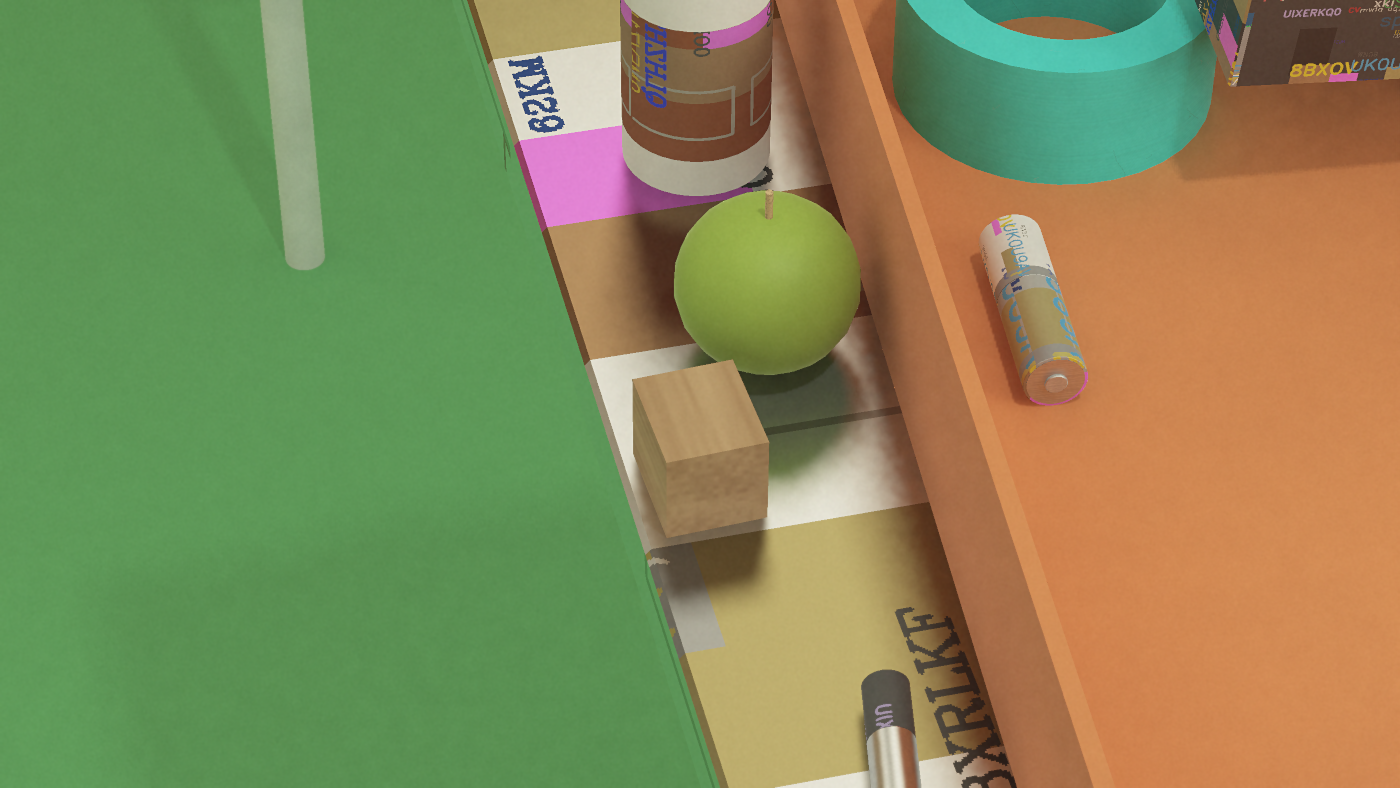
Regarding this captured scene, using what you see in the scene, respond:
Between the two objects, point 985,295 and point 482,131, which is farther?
point 482,131

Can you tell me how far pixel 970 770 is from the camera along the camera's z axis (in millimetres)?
1043

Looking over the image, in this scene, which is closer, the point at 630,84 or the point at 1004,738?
the point at 1004,738

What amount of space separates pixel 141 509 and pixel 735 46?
1279 millimetres

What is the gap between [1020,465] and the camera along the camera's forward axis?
1.130 metres

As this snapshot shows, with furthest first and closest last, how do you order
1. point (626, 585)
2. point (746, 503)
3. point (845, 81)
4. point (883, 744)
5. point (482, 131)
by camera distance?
1. point (482, 131)
2. point (626, 585)
3. point (845, 81)
4. point (746, 503)
5. point (883, 744)

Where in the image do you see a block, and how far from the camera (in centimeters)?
(700,448), 109.3 centimeters

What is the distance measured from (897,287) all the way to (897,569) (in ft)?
0.305

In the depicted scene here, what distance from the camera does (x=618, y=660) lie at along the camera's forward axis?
2299mm

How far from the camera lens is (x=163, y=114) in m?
2.698

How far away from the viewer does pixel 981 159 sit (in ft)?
4.040

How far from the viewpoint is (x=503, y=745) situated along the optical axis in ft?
7.370

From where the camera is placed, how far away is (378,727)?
2257 mm

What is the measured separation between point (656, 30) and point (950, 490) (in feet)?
0.652

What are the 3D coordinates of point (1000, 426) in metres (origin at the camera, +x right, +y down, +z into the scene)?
(0.095, 0.010, 1.143)

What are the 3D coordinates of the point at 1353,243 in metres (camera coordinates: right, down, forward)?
(0.218, -0.050, 1.208)

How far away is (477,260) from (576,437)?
0.196 metres

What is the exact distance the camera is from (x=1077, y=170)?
122.5 centimetres
